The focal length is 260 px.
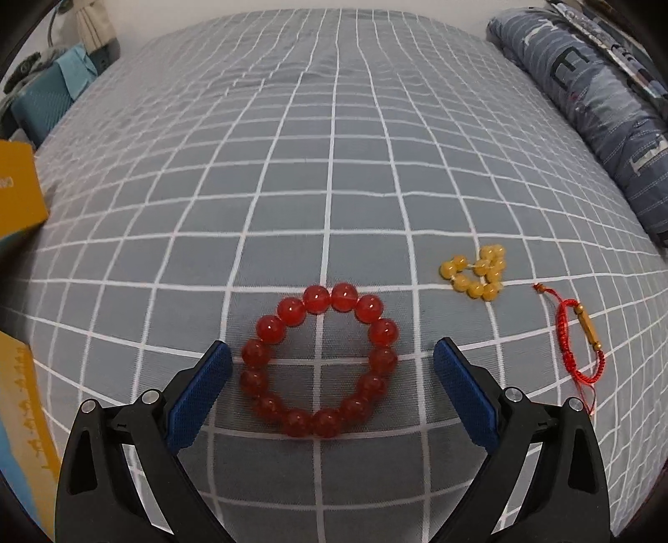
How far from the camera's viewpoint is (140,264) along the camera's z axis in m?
0.13

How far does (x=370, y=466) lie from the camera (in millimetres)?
89

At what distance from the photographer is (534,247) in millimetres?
152

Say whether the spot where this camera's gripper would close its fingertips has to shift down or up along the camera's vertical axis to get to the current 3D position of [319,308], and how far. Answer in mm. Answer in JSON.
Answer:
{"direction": "up", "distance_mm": 18}

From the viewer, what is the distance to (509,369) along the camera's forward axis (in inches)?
4.32

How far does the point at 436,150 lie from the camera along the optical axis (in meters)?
0.20

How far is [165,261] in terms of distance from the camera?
13.5 cm

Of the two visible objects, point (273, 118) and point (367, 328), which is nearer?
point (367, 328)

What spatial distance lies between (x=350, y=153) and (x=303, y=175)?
1.87 inches

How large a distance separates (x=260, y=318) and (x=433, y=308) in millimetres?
88

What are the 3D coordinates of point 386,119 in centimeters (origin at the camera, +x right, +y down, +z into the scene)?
(5.7, -16.0, 22.6)

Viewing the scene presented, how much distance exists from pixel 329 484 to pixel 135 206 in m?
0.23

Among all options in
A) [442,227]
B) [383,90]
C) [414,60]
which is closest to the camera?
[442,227]

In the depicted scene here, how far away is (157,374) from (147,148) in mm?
239

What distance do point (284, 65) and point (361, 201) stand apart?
0.34 m

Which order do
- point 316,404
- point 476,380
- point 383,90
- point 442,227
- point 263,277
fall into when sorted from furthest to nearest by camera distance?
point 383,90 → point 442,227 → point 263,277 → point 316,404 → point 476,380

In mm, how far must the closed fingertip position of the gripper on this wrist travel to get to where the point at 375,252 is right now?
55

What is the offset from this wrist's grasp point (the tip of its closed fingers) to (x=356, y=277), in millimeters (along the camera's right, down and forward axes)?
(13, -33, 5)

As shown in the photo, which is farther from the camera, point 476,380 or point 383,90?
point 383,90

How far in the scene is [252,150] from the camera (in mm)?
189

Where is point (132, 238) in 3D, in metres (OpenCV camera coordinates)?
(-0.143, -0.026, 0.142)

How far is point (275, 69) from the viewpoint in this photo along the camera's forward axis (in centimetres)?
30.1

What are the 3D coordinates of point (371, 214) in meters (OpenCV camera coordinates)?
(0.025, -0.038, 0.158)

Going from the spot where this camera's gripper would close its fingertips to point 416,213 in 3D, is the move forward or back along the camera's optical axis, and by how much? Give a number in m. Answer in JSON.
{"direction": "forward", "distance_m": 0.030}

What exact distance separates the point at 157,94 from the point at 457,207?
501 mm

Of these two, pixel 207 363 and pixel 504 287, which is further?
pixel 504 287

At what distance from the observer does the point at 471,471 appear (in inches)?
3.31
